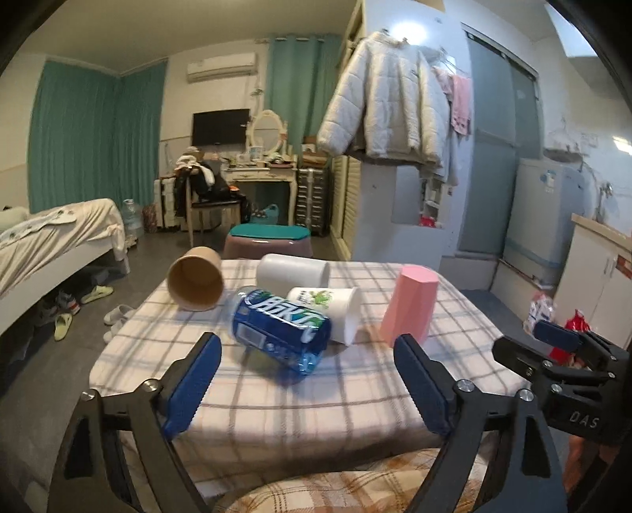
How far does the spot at [264, 252] lie from the point of view of this shot in centimetres? Answer: 84.0 centimetres
Between the spot at [437, 216] and the spot at [379, 305], what's the distance in centimetres? Answer: 135.1 centimetres
What's the distance from my viewpoint to the spot at [200, 310] in centimetres? Answer: 33.6 centimetres
Please determine whether the spot at [379, 305] is closer to the camera than the spot at [159, 169]. Answer: yes
The spot at [220, 135]: how much farther than the spot at [314, 416] in centimetres? Answer: 221.4 centimetres
